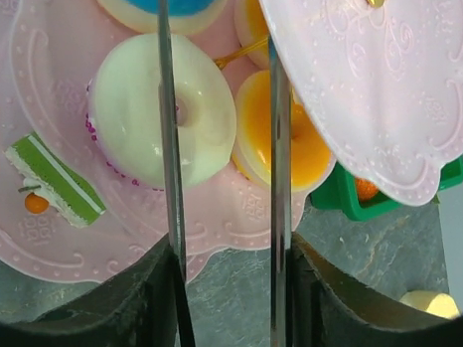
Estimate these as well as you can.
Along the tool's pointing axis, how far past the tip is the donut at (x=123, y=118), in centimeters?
3.9
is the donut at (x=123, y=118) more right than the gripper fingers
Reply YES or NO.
NO
